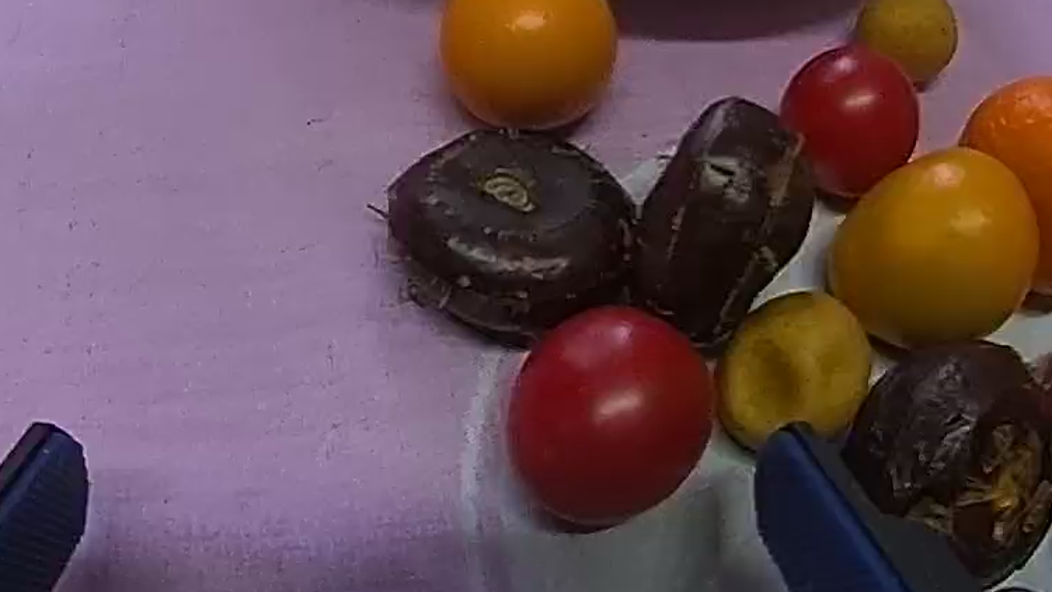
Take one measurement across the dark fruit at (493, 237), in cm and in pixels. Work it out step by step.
Real size ≈ 3.9 cm
Edges: (409, 275), (617, 183)
Apparent size = sqrt((617 - 409)^2 + (275 - 183)^2) = 227 px
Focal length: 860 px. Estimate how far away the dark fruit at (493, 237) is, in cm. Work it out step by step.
Depth = focal length * real size / apparent size = 860 * 3.9 / 227 = 14.8 cm
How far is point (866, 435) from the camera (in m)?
0.119
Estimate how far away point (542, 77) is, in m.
0.158
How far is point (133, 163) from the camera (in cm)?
16.8
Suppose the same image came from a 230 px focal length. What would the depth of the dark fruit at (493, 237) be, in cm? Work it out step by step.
Depth = focal length * real size / apparent size = 230 * 3.9 / 227 = 4.0 cm
